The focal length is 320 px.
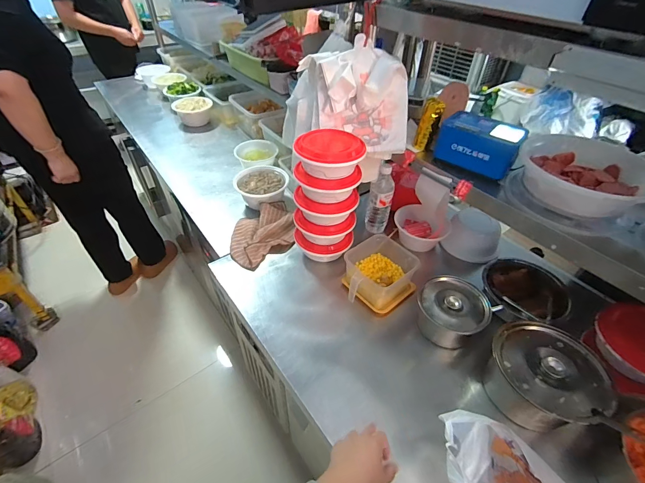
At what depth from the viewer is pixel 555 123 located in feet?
6.787

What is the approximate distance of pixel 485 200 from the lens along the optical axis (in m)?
0.705

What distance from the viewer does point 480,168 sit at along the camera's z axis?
2.433 feet

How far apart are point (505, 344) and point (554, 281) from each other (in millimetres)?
302

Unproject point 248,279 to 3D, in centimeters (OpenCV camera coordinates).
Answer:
(-20.2, 10.6, 88.8)

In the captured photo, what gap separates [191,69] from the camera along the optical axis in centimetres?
203.0

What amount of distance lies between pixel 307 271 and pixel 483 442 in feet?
1.810

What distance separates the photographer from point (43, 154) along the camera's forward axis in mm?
1125

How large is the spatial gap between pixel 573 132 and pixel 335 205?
2.092m

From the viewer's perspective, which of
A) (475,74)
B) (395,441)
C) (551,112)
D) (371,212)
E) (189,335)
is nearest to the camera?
(395,441)

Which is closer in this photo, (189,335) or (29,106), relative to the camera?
(29,106)

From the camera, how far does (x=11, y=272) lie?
153.7cm

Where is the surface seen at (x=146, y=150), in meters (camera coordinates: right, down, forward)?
(-0.783, -0.407, 1.439)

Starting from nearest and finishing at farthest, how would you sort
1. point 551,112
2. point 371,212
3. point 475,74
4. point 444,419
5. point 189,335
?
point 444,419 → point 371,212 → point 189,335 → point 551,112 → point 475,74

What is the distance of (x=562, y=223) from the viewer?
61.7cm

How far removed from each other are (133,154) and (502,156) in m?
1.699

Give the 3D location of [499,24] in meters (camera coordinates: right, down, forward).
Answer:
(0.319, -0.390, 0.579)

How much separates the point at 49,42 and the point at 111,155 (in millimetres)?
505

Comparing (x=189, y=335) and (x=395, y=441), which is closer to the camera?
(x=395, y=441)

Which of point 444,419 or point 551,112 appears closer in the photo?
point 444,419

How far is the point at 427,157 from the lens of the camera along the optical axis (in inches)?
33.52

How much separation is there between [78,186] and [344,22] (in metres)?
1.466

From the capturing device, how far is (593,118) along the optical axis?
194.5 centimetres
